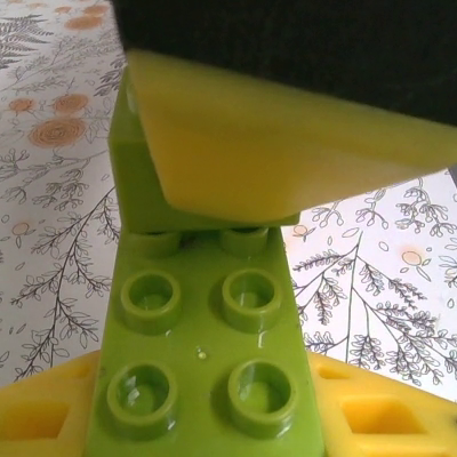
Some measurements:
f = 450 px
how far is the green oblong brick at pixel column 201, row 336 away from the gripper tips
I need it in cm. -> 2.9
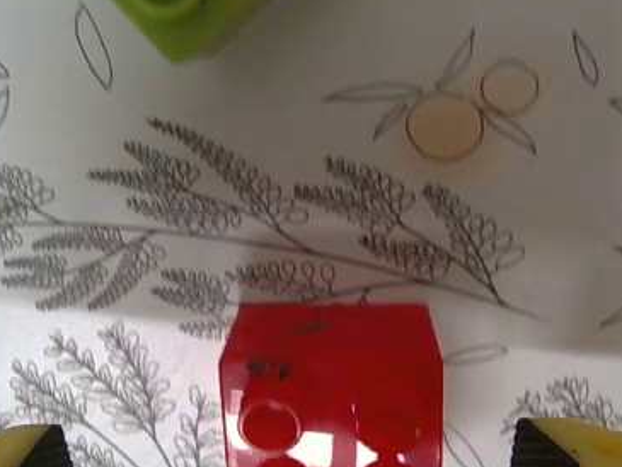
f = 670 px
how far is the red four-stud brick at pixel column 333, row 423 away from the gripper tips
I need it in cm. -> 0.7
